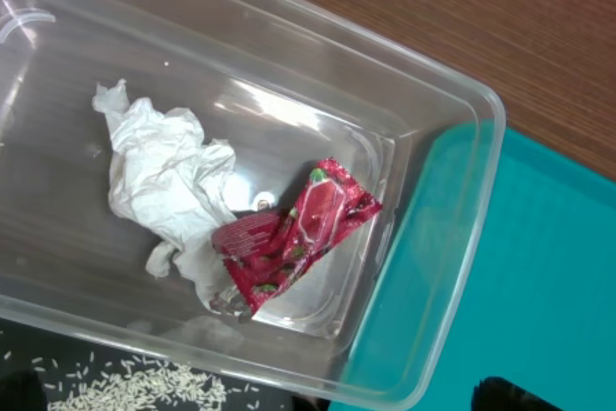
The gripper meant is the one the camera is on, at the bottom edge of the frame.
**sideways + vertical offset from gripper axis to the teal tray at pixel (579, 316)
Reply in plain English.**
It's 10.9 inches right and 6.3 inches down in the gripper's frame.

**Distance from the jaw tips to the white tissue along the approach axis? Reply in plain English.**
7.1 inches more.

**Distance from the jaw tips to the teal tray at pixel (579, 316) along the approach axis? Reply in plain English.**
9.7 inches more.

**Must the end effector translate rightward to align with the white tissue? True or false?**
false

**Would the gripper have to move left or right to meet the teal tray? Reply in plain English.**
Going by the photo, right.

